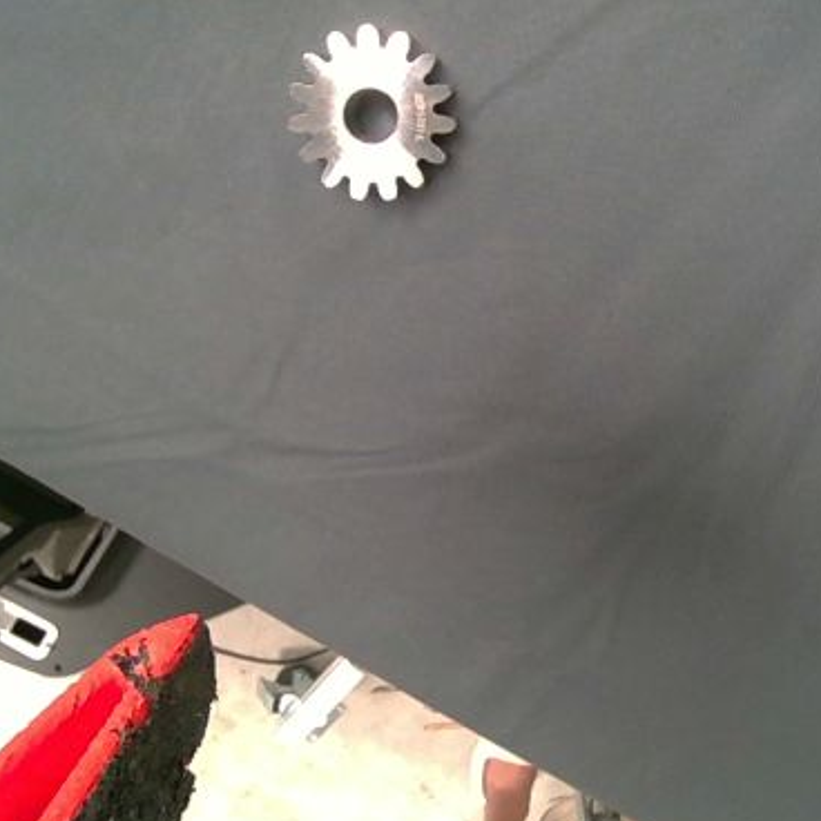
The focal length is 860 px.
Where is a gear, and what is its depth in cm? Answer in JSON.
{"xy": [375, 72], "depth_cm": 26.7}
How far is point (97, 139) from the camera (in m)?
0.280
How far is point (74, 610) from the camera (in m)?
0.960
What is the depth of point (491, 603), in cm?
35.6
